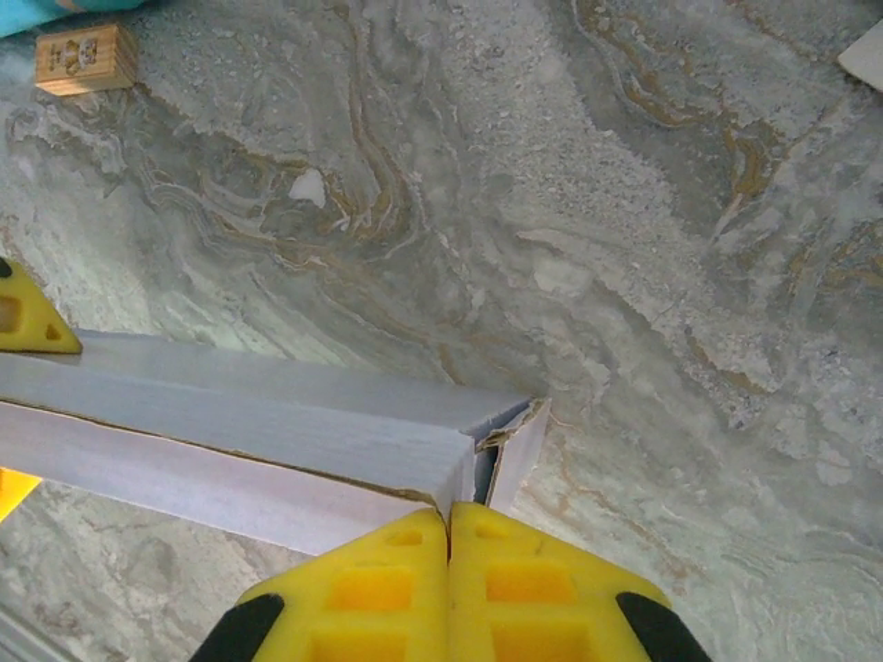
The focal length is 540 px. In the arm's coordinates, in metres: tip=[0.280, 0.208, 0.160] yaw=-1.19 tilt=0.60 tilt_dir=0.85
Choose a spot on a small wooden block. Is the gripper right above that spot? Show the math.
Small wooden block: at (84, 59)
Going straight down, the gripper lands at: (542, 446)
Gap right in the picture ≈ -0.247 m
Gap up in the picture ≈ 0.209 m
Picture right, in the arm's axes = (cos(yaw), sin(yaw)) = (cos(-1.19), sin(-1.19)) = (0.372, -0.928)
Picture up, in the arm's axes = (-sin(yaw), cos(yaw)) = (0.928, 0.372)
Move = gap right * picture right + gap up * picture up = -0.247 * (0.372, -0.928) + 0.209 * (0.928, 0.372) = (0.102, 0.307) m
Goal = tip + move = (0.280, 0.208) + (0.102, 0.307) = (0.382, 0.515) m
Length of the move = sqrt(0.102^2 + 0.307^2) = 0.324 m
Lined up (within 0.02 m)? 0.324 >= 0.02, so no
